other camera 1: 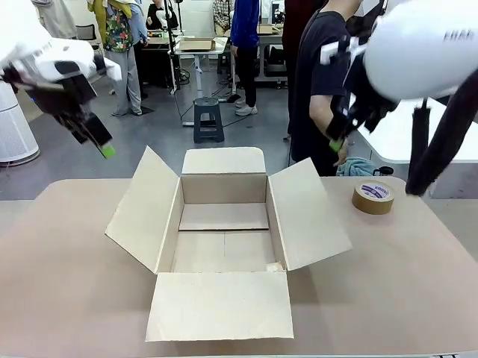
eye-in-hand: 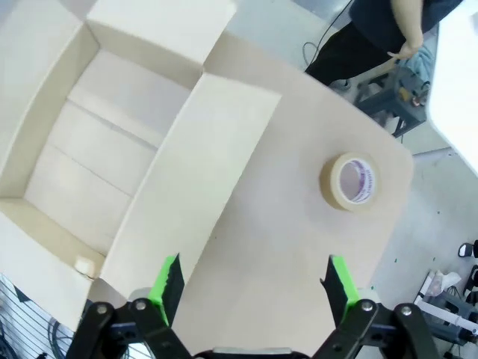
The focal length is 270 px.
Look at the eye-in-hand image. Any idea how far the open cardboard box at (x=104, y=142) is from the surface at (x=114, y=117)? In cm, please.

5.1 centimeters

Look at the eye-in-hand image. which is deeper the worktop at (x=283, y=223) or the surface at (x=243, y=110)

the worktop at (x=283, y=223)

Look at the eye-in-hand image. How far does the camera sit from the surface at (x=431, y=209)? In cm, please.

153.6 centimeters

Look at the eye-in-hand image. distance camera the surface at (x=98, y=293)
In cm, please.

43.4 centimeters

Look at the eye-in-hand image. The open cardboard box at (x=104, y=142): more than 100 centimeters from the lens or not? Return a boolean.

false

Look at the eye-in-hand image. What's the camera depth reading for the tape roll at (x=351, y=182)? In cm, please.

50.2 centimeters

